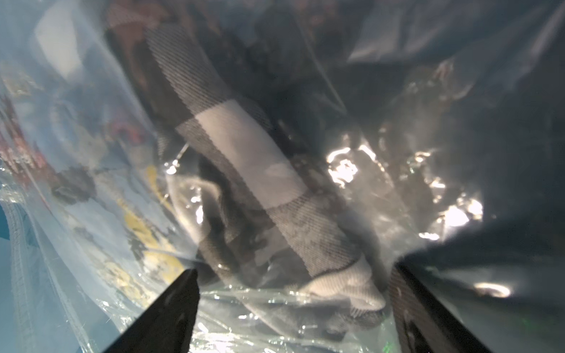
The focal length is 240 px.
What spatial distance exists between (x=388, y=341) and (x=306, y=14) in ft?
0.409

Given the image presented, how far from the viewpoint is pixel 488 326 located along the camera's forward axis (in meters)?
0.083

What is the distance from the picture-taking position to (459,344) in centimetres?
6.4

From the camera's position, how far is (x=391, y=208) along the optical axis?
0.271ft

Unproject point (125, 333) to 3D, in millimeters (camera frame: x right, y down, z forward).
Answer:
(-43, 40, 70)

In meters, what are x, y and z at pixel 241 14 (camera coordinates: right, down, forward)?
(-0.012, -0.045, 0.069)

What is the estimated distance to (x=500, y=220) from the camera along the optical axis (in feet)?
0.218

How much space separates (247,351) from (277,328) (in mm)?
34

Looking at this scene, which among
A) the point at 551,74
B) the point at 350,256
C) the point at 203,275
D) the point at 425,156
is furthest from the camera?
the point at 203,275

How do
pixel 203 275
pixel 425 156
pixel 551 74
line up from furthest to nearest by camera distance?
pixel 203 275 → pixel 425 156 → pixel 551 74

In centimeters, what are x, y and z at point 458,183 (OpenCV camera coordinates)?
(5.0, 0.2, 6.8)

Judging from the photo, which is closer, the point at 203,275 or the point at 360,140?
the point at 360,140

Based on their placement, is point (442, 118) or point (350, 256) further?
point (350, 256)

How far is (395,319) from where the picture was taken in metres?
0.097

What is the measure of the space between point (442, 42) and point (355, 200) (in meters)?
0.051

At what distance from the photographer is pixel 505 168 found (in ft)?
0.197

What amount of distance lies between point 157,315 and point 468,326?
4.07 inches

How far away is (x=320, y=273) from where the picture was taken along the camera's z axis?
10.0 cm

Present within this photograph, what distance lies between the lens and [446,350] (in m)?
0.066

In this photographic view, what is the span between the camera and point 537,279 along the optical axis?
68 mm

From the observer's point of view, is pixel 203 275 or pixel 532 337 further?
pixel 203 275

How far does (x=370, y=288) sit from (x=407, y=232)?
0.030 metres

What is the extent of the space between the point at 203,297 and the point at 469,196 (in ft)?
0.429
